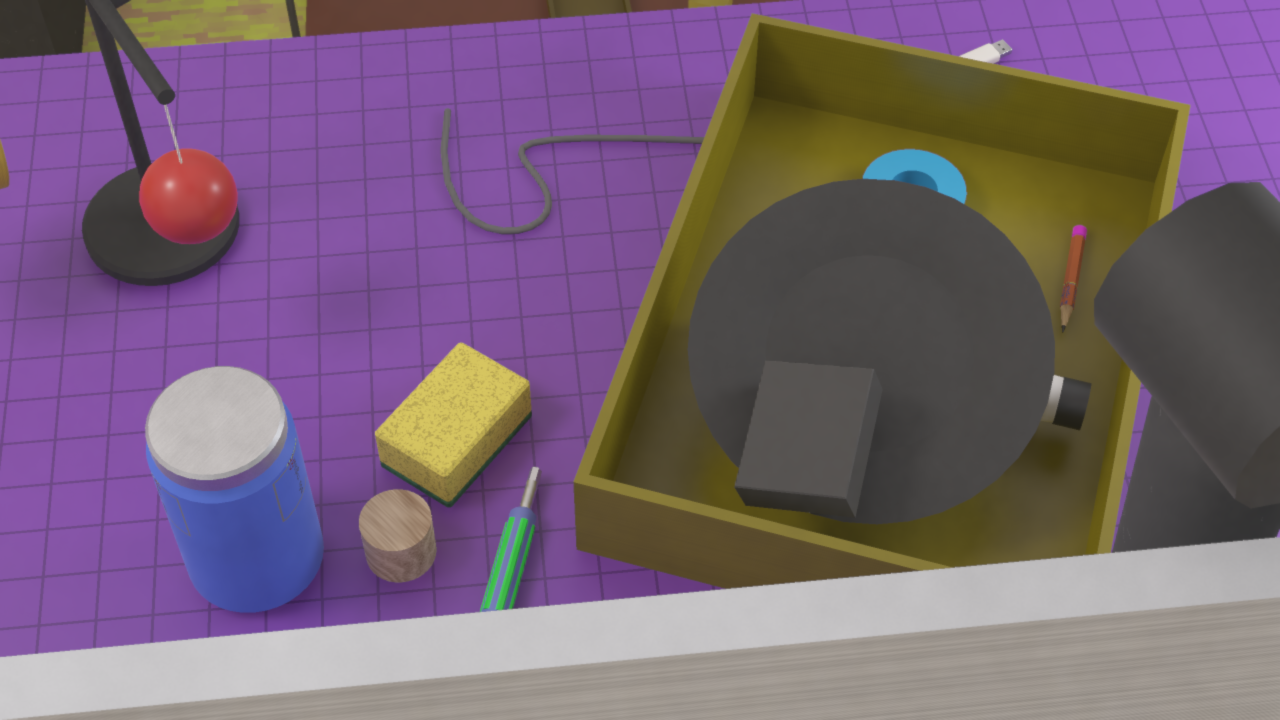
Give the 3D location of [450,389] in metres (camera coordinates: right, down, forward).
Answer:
(-0.116, 0.018, 1.179)

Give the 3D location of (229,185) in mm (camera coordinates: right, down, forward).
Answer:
(-242, -103, 1133)

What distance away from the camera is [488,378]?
46.63 inches

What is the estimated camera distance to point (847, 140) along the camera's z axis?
4.431 ft

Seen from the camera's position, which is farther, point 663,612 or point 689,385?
point 689,385

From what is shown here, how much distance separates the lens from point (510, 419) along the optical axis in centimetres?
118.5

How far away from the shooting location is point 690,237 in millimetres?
1250

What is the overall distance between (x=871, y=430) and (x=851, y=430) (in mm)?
25

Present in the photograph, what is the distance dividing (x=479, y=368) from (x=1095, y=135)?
0.455m

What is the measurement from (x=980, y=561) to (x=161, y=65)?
690mm

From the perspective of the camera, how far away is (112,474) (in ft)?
3.893

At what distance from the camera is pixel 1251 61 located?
1.402 metres

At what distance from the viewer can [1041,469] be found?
1.187 m

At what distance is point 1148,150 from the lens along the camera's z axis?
4.284 ft

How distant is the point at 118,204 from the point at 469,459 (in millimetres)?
329

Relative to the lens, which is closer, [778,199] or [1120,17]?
[778,199]

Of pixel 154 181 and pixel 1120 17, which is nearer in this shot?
pixel 154 181
